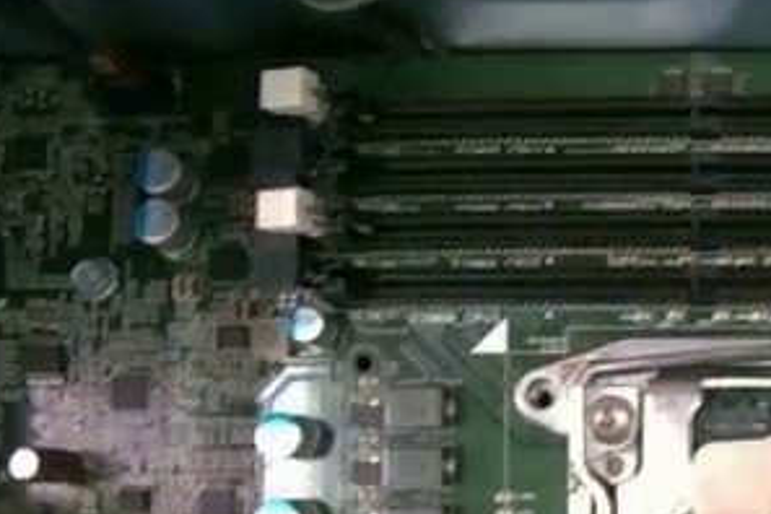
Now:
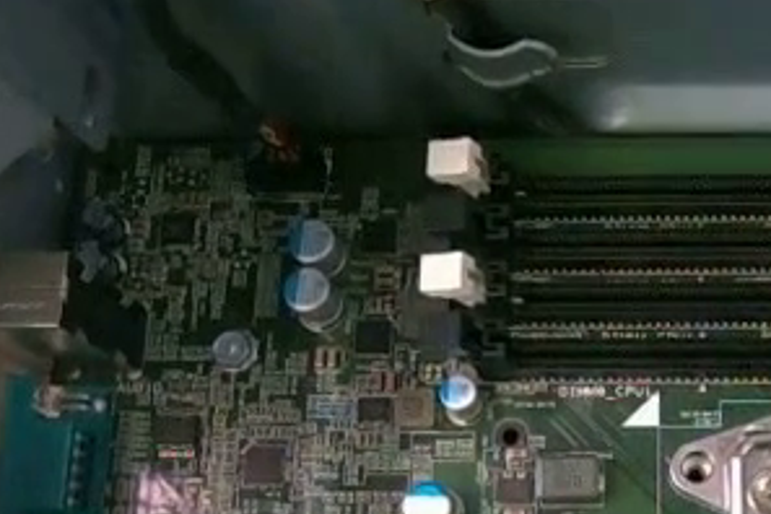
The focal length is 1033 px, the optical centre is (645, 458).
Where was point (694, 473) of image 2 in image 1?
[539, 399]
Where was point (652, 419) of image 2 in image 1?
[500, 345]
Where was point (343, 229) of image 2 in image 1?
[195, 154]
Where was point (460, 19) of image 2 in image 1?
out of view
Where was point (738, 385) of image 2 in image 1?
[584, 311]
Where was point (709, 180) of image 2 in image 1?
[556, 102]
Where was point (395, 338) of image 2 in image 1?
[250, 267]
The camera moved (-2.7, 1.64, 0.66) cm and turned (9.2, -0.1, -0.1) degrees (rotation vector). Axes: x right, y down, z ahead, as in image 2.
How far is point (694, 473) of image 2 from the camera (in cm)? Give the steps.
Match in image 1: (539, 399)
Lens distortion: small
Without the rotation = (539, 399) rotated by (-9.2, 0.1, 0.1) degrees = (540, 565)
Shift in x = 540 - 694 = -154 px
Pixels from centre = 540 - 645 = -105 px
Depth = (focal length · move right - pixels from centre · move ahead) / shift = (1033 · (-2.7) - (-105) · 0.66) / (-154) = (-2789.1 - (-69.3)) / (-154) = -2719.8 / (-154) = 17.7 cm
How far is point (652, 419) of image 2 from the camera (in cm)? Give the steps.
Match in image 1: (500, 345)
Lens distortion: small
Without the rotation = (500, 345) rotated by (-9.2, 0.1, 0.1) degrees = (503, 511)
Shift in x = 503 - 652 = -149 px
Pixels from centre = 503 - 645 = -142 px
Depth = (focal length · move right - pixels from centre · move ahead) / shift = (1033 · (-2.7) - (-142) · 0.66) / (-149) = (-2789.1 - (-93.72)) / (-149) = -2695.38 / (-149) = 18.1 cm
